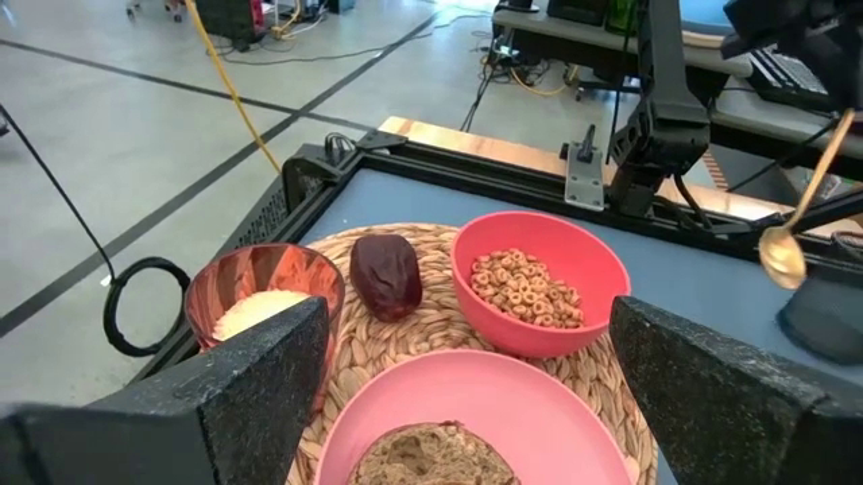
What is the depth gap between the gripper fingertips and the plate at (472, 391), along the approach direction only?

Approximately 18 cm.

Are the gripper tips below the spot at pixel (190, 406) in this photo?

No.

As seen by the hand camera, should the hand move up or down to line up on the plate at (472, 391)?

Camera frame says down.

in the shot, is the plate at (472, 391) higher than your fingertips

No.

